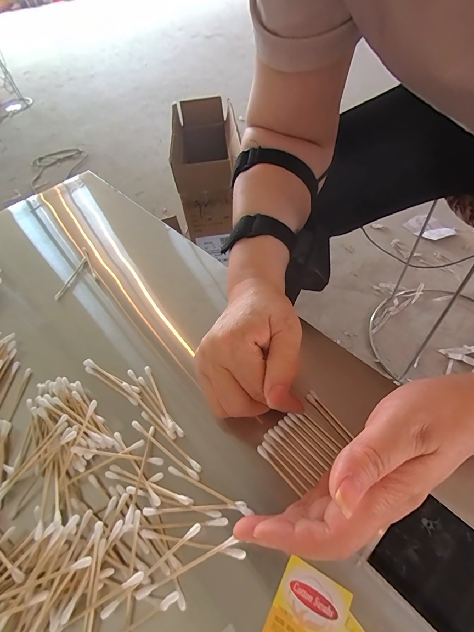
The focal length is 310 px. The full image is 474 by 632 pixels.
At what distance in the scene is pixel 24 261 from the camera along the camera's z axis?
587 millimetres

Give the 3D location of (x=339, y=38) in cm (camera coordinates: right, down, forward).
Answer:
(8.1, -22.0, 24.6)

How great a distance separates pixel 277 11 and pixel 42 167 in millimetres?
1727

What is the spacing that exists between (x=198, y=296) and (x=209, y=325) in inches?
1.42

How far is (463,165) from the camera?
0.44m

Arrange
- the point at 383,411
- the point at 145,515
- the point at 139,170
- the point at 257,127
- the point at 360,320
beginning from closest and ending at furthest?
the point at 383,411 → the point at 145,515 → the point at 257,127 → the point at 360,320 → the point at 139,170

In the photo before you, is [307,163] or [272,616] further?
[307,163]

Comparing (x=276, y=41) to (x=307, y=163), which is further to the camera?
(x=307, y=163)

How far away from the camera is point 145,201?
1.31 m

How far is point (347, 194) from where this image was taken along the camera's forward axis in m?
0.46

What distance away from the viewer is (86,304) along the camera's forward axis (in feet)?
1.26

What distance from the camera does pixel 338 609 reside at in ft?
0.60

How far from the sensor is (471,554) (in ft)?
0.63

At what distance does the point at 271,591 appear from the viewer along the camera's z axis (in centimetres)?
19.2

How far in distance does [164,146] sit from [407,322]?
1.40 metres

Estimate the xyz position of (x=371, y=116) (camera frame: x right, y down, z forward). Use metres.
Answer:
(0.188, -0.280, 0.435)

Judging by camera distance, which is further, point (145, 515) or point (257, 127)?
point (257, 127)

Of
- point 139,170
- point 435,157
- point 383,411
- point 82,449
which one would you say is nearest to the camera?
point 383,411

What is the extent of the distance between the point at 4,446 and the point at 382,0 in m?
0.43

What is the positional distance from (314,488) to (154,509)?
0.11 metres

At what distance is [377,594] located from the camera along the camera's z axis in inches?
7.30

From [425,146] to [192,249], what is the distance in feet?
1.21

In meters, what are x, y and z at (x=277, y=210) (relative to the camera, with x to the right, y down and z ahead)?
(0.042, -0.107, 0.317)
